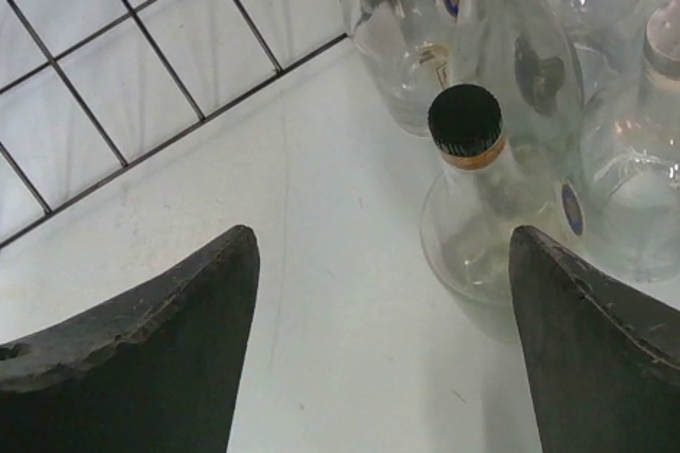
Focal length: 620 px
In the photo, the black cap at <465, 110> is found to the right of the gripper.
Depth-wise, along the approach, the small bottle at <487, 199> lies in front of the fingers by 82 millimetres.
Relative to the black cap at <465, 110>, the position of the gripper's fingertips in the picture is lower.
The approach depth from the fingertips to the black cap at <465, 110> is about 86 millimetres.
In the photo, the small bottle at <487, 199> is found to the right of the gripper.
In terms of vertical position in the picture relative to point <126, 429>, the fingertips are further up.
